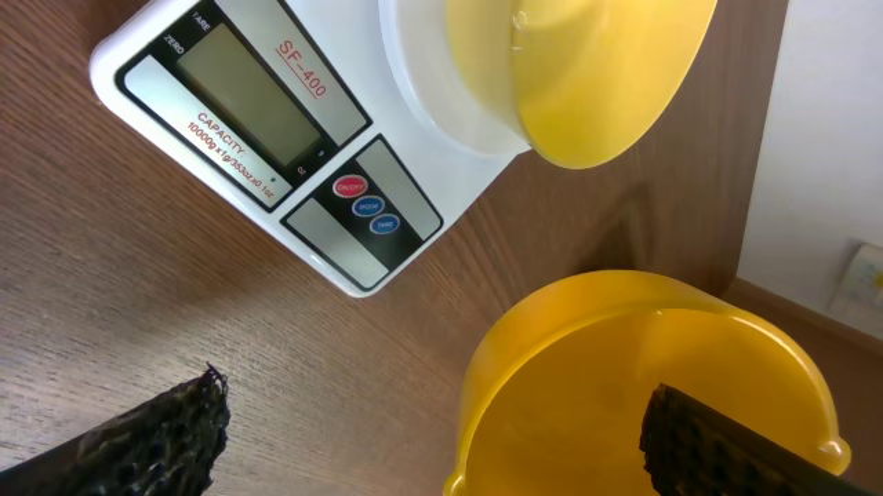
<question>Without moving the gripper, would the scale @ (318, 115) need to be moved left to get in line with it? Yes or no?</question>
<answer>No.</answer>
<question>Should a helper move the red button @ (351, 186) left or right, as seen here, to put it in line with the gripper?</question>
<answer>right</answer>
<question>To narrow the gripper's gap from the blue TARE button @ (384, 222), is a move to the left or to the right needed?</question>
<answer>left</answer>
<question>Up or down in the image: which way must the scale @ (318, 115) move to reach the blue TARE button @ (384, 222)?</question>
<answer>down</answer>
